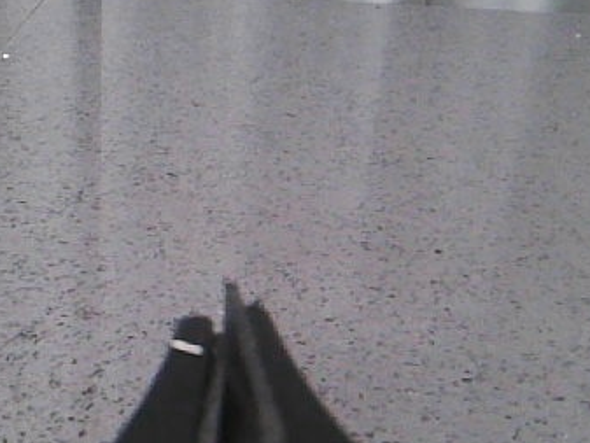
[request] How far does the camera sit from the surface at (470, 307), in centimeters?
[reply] The range from the camera to the surface at (470, 307) is 32.7 cm.
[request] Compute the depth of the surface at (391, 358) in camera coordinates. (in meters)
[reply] Seen from the camera, the surface at (391, 358) lies at a depth of 0.295 m.
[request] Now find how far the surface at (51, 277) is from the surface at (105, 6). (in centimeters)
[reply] The straight-line distance between the surface at (105, 6) and the surface at (51, 277) is 39.6 cm.
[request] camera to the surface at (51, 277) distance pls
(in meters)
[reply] The z-distance from the camera to the surface at (51, 277) is 0.314 m.
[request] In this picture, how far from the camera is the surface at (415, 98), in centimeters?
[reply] Looking through the camera, the surface at (415, 98) is about 52.4 cm away.
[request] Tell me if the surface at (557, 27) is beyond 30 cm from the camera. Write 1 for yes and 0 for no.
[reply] 1
